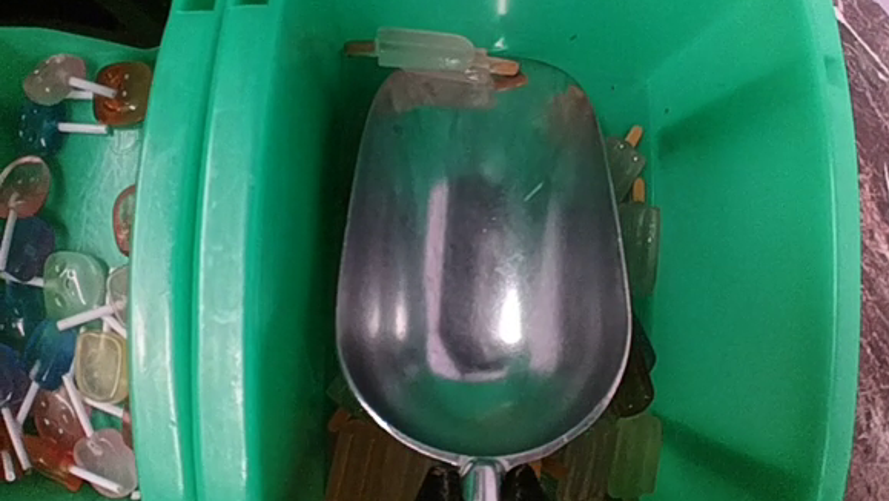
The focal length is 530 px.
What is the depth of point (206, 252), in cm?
6.8
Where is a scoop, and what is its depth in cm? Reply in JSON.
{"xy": [482, 318], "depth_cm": 10.9}
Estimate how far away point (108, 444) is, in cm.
11.8
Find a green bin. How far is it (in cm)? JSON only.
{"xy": [684, 8], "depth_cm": 11.5}
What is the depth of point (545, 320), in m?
0.11
